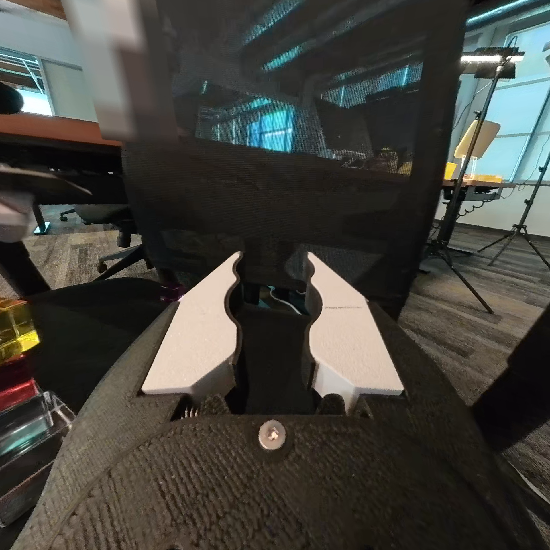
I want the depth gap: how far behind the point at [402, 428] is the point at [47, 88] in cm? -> approximately 420.4 centimetres
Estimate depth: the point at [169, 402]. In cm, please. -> approximately 6.0 centimetres
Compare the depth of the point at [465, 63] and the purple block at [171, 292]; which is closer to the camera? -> the purple block at [171, 292]
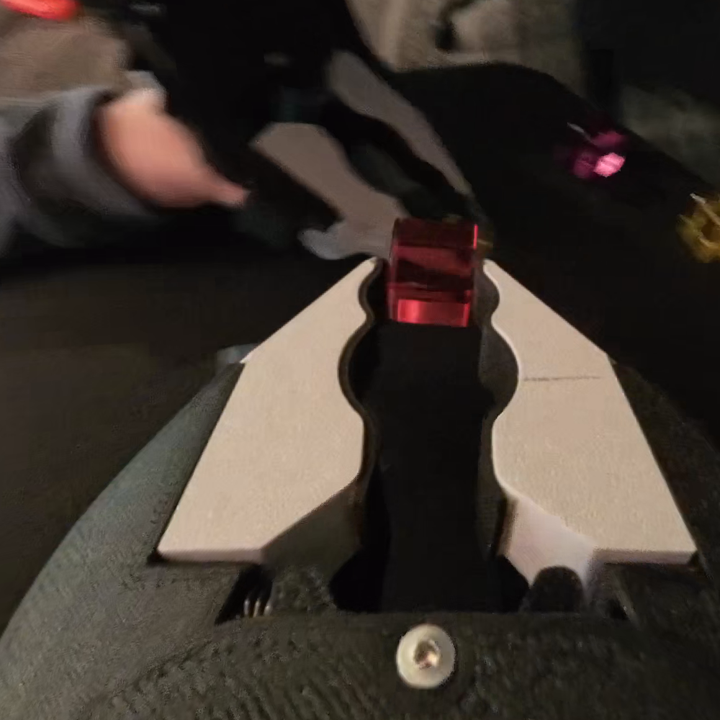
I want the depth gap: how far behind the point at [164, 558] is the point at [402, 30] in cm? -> approximately 119.3 centimetres
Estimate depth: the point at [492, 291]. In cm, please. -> approximately 11.5 centimetres
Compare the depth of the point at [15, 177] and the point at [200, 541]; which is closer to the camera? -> the point at [200, 541]
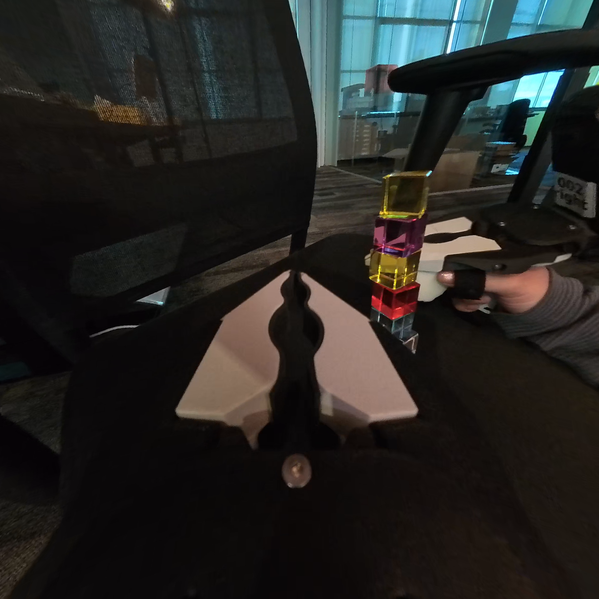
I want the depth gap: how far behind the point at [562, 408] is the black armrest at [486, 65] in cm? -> approximately 8.1 centimetres
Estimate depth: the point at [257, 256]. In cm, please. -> approximately 152.9 centimetres
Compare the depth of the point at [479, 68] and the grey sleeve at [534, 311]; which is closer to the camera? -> the grey sleeve at [534, 311]
